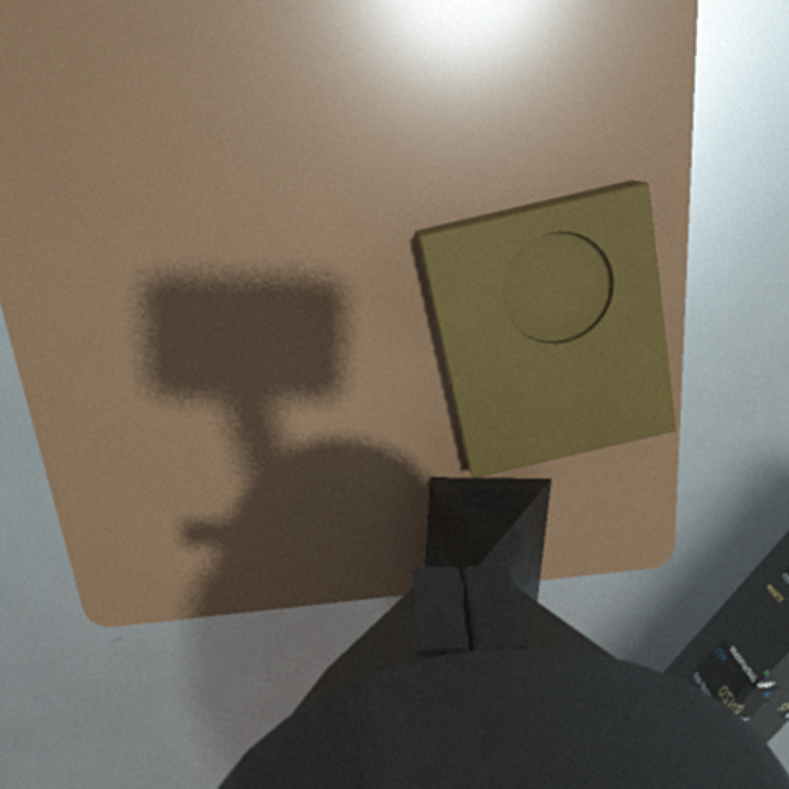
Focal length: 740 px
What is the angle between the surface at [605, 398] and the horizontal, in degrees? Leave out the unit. 0
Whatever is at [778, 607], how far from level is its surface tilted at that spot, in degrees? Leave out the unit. 90
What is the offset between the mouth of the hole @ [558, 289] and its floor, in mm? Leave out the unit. 4
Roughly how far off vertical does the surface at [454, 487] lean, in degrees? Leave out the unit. 0
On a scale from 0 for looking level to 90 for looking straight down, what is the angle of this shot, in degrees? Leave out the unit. 71
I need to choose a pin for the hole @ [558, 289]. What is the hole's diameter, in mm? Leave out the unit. 35
